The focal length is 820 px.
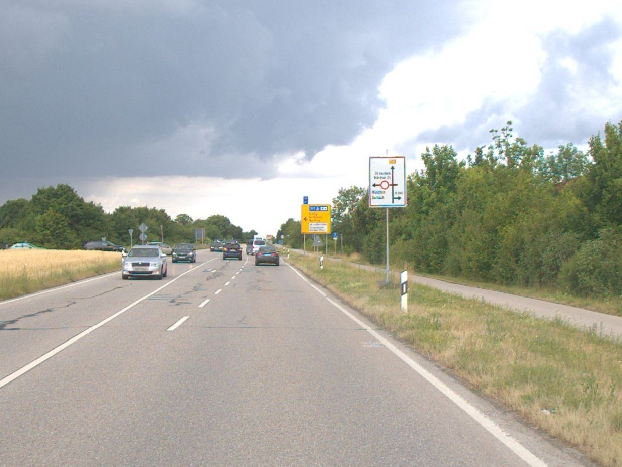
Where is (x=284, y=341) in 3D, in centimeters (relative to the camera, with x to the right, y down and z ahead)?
(-42, 165, 1303)

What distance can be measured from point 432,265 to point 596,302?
1020 inches

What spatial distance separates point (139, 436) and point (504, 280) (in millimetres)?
29144

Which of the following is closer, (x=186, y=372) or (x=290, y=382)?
(x=290, y=382)

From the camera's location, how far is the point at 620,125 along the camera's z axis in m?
29.6

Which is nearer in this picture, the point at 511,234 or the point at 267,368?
the point at 267,368

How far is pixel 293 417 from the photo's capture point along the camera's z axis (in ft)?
24.1

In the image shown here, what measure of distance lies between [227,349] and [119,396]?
12.9ft

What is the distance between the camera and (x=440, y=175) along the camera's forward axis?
56.2 meters

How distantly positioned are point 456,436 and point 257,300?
1714cm

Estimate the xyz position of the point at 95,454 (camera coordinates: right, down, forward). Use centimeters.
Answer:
(-160, 155, 597)

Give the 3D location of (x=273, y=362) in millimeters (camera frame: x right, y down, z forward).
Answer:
(-499, 1610, 10705)

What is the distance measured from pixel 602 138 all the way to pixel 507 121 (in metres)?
10.5

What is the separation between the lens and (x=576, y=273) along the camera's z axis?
87.8 feet

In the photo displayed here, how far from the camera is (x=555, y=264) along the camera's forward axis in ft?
94.7

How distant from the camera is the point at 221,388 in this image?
344 inches

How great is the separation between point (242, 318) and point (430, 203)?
129 ft

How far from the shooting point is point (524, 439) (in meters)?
6.65

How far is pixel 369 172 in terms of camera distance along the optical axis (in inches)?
1050

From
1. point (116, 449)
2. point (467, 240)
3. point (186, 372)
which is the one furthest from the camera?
point (467, 240)

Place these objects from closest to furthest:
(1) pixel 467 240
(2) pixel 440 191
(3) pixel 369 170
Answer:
(3) pixel 369 170 → (1) pixel 467 240 → (2) pixel 440 191

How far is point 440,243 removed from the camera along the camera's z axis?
154 ft
